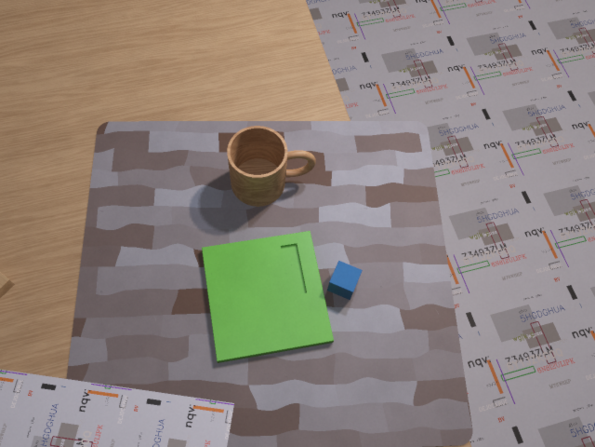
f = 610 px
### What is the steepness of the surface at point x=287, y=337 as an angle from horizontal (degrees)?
about 0°

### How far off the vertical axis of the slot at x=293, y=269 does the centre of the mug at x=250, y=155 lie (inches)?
about 5.3 inches

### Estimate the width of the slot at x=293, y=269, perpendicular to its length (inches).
about 0.8 inches

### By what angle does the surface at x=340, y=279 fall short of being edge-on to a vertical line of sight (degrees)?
about 89°

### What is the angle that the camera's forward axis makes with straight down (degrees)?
about 25°

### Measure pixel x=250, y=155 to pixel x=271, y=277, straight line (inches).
about 6.7 inches

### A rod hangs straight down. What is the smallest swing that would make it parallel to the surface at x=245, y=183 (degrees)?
about 1°

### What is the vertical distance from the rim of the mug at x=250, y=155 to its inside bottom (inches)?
about 2.8 inches

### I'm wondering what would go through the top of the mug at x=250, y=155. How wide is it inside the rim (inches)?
about 2.6 inches

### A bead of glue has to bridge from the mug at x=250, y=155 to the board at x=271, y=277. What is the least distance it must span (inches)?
about 1.9 inches

